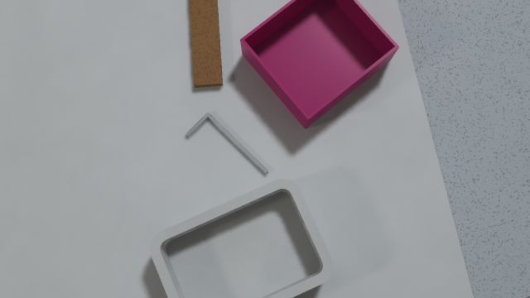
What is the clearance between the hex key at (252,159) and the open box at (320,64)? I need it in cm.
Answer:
4.0
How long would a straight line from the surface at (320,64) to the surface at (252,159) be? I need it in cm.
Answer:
8.5
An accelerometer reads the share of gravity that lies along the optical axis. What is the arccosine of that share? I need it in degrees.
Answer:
10
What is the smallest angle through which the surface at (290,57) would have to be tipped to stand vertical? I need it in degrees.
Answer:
90
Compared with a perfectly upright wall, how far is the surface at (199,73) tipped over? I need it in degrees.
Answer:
90
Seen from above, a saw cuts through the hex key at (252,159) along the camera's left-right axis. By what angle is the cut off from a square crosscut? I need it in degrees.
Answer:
43
